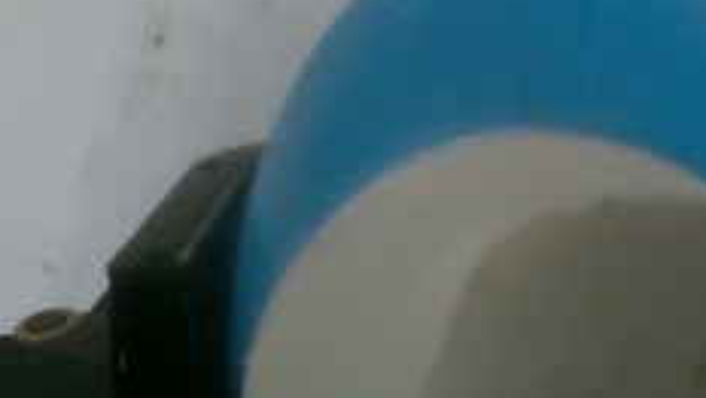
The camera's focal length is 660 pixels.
The z-distance from the camera to point (184, 284) is 7.7 cm.
The distance of point (178, 74) from point (184, 284) is about 16.6 cm.
Measured in 3D, the distance from point (129, 62) to point (287, 34) is 5.6 cm.
Relative to the camera, point (7, 223) sits at a depth of 24.9 cm.
In camera coordinates, point (214, 113) has a depth of 22.9 cm.
The camera is separated from point (287, 34) by 22.0 cm.
The camera is separated from point (248, 92) by 22.6 cm.
